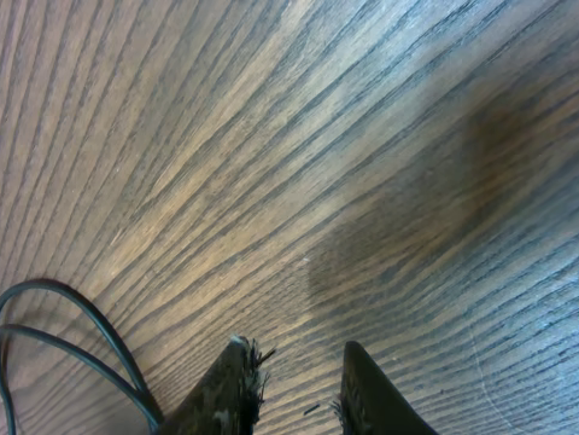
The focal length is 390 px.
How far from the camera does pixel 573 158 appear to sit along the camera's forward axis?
0.284 ft

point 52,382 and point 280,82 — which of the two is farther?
point 52,382

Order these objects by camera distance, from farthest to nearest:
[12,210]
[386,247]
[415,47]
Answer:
[12,210] → [386,247] → [415,47]

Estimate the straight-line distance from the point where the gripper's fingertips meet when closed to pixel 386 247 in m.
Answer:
0.041

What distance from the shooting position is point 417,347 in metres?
0.120

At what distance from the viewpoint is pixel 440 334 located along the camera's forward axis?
4.52 inches

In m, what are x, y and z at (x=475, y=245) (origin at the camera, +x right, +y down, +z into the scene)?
(0.050, 0.008, 0.102)

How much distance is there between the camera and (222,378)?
0.071 metres

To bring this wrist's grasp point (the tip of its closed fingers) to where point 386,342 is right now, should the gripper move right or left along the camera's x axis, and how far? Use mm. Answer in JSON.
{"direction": "right", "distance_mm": 28}

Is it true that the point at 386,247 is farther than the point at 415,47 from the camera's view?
Yes

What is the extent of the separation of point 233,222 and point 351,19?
0.073 meters

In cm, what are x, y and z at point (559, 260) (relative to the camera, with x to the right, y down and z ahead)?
(6.7, 1.1, 9.5)

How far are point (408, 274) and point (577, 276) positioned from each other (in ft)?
0.137

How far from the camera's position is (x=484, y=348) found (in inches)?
4.34

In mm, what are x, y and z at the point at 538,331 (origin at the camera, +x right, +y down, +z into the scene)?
(67, 31, 102)

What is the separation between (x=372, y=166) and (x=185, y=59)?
2.67 inches

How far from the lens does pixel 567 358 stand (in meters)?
0.101

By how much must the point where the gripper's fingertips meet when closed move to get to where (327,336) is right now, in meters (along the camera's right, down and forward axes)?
(0.010, 0.006, 0.039)

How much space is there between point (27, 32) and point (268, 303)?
0.137 meters

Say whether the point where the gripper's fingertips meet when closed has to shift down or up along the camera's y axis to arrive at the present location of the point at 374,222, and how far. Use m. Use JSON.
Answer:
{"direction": "up", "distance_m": 0.033}

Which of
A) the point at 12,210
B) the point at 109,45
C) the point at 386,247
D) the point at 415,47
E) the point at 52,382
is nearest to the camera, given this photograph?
the point at 415,47

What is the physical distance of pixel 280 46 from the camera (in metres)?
0.109

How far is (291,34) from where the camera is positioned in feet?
0.349

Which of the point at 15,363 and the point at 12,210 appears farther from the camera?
the point at 15,363

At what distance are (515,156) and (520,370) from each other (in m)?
0.061

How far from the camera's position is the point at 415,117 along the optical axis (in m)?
0.099

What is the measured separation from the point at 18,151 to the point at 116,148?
0.202ft
